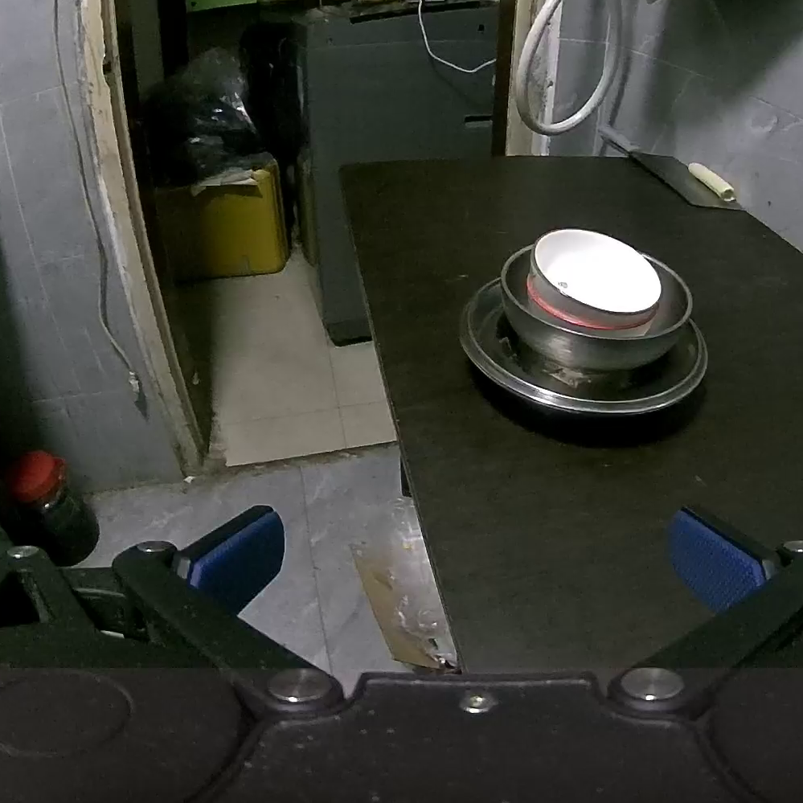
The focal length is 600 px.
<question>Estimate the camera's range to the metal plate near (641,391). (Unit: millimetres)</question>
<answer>Roughly 362 millimetres from the viewpoint.</answer>
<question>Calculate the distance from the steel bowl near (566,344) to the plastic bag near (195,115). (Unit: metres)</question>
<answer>Around 1.667 metres, point to point.</answer>
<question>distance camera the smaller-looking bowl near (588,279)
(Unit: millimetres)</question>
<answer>It's 378 millimetres away.</answer>
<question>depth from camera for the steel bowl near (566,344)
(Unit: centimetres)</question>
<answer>Depth: 35.6 centimetres.</answer>
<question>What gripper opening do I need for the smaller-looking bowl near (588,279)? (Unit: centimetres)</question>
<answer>It's about 8.6 centimetres across.</answer>
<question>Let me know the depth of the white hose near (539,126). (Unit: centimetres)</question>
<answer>Looks like 90.4 centimetres.</answer>
